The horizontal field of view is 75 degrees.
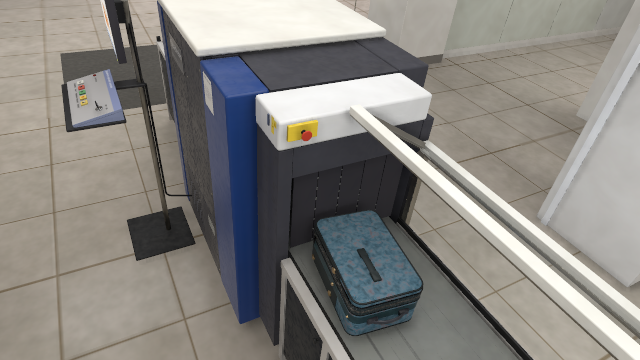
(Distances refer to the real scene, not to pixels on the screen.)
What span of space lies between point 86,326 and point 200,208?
2.860ft

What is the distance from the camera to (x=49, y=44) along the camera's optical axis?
201.48 inches

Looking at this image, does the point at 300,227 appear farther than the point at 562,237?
No

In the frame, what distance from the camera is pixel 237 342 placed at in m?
2.252

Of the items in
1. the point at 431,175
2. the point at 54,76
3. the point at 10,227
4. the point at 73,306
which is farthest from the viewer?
the point at 54,76

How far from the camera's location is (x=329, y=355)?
4.988ft

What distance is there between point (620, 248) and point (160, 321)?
290.2 centimetres

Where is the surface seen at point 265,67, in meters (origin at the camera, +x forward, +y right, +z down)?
(1.652, -0.215, -0.443)

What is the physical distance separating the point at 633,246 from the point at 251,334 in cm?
244.1

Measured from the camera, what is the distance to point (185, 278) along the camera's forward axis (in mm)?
2553

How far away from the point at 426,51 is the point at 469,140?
1849 mm

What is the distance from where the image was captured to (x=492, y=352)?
4.908 ft

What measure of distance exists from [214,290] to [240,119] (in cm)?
136.5

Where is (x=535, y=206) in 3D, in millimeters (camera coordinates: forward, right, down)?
(3383, 1737, 214)

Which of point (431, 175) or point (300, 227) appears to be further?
point (300, 227)

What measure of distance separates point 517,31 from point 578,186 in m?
4.131

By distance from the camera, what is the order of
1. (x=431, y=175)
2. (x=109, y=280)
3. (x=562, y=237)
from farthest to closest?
(x=562, y=237) → (x=109, y=280) → (x=431, y=175)

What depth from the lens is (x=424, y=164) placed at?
1180 millimetres

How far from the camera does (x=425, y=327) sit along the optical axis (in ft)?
5.100

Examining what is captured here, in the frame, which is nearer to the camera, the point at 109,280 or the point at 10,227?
the point at 109,280

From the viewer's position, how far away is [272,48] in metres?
1.783

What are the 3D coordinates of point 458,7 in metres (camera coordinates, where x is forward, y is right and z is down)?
(5.400, 1.781, -2.219)

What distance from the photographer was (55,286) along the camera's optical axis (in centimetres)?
243.4
